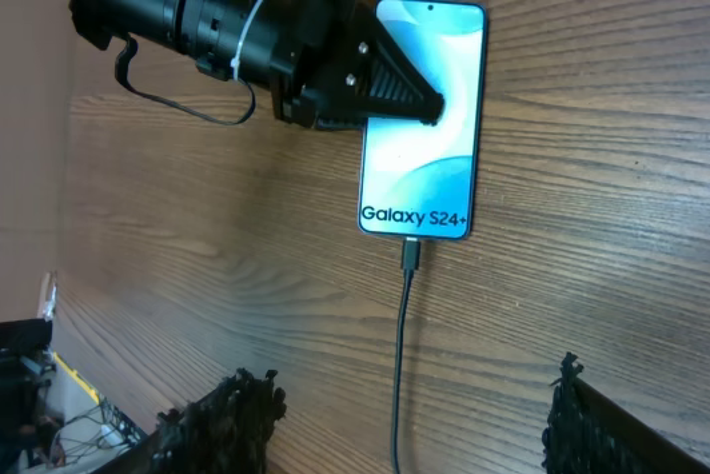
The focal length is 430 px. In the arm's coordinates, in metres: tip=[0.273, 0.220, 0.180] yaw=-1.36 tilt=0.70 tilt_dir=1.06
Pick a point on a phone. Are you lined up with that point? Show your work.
Phone: pixel (417, 178)
Going straight down, the gripper lands at: (588, 301)
Offset right in the image ≈ -0.111 m
Offset up in the image ≈ 0.080 m
Image right, in the arm's axes = (cos(yaw), sin(yaw)) = (cos(-1.36), sin(-1.36)) = (0.209, -0.978)
Image up, in the arm's axes = (-sin(yaw), cos(yaw)) = (0.978, 0.209)
Move = offset right × image right + offset up × image up = -0.111 × (0.209, -0.978) + 0.080 × (0.978, 0.209) = (0.055, 0.125) m
Goal = tip + move = (0.273, 0.220) + (0.055, 0.125) = (0.328, 0.345) m
Distance to move = √(0.055² + 0.125²) = 0.137 m
Lined up (within 0.02 m)? 0.137 ≥ 0.02, so no
